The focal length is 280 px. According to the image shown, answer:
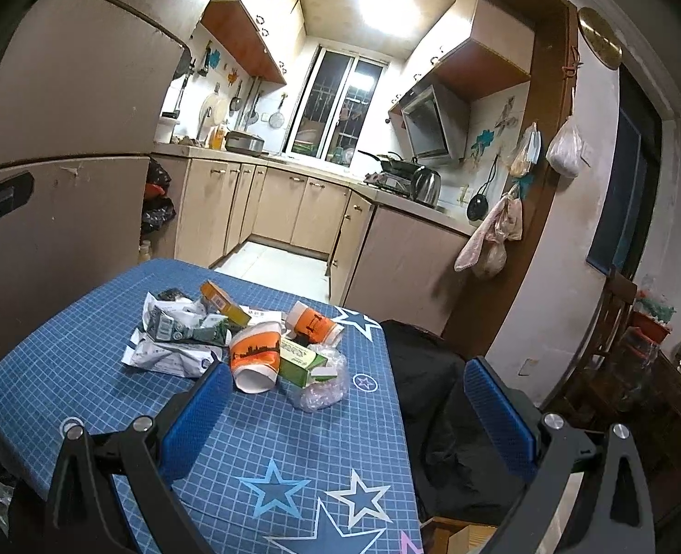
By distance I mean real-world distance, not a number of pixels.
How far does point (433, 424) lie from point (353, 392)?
22.49 inches

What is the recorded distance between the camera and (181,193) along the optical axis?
104.9cm

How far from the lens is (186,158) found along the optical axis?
1.00m

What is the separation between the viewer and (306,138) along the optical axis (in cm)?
286.7

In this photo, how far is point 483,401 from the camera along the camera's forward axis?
89mm

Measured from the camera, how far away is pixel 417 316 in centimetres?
127.0

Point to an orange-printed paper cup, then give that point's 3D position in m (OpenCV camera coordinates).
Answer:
[254, 357], at (-0.111, 0.103, 0.340)

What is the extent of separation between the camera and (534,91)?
827mm

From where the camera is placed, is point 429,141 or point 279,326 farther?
point 429,141

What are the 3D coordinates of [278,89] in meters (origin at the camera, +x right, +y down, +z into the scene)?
(-0.680, -2.030, 2.499)

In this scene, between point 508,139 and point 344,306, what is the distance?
45.73 inches

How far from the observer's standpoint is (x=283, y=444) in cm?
27.8

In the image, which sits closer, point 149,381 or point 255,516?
point 255,516

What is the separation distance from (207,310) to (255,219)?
2.36 meters

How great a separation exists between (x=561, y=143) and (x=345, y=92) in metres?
2.65

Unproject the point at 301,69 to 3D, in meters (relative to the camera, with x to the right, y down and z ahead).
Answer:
(-0.440, -2.260, 2.441)

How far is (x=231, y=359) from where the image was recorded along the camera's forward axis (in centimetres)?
34.5
